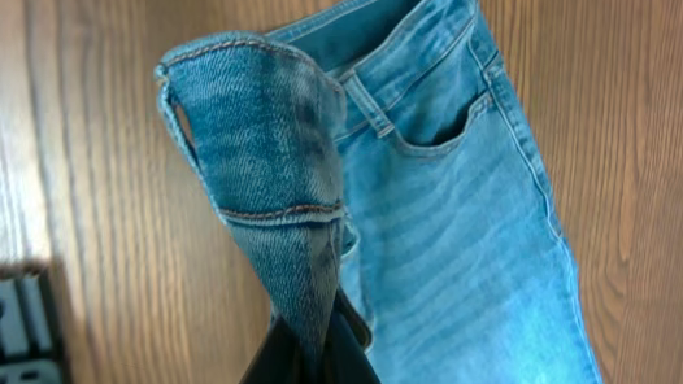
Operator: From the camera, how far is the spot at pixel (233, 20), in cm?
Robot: roughly 26.9 centimetres
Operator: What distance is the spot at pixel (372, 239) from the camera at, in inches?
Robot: roughly 13.2 inches
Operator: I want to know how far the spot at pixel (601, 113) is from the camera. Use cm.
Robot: roughly 37.2 centimetres
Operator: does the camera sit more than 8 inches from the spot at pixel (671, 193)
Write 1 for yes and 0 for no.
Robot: 1
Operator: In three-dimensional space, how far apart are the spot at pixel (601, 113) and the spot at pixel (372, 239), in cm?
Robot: roughly 22.7 centimetres
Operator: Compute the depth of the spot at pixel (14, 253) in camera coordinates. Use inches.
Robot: roughly 10.3 inches
